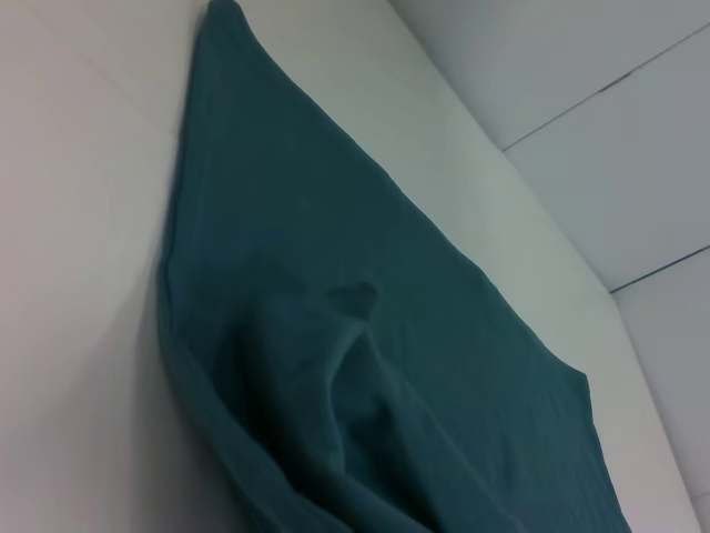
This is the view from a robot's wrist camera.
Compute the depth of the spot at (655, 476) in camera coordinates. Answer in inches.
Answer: Roughly 31.5 inches.
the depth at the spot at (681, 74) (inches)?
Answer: Roughly 34.2 inches.
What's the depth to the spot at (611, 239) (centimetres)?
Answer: Roughly 107.3 centimetres.
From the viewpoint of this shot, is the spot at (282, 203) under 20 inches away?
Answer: Yes.
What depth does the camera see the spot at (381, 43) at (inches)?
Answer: Roughly 27.6 inches.
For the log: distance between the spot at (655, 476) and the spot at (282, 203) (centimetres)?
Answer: Roughly 65.1 centimetres.
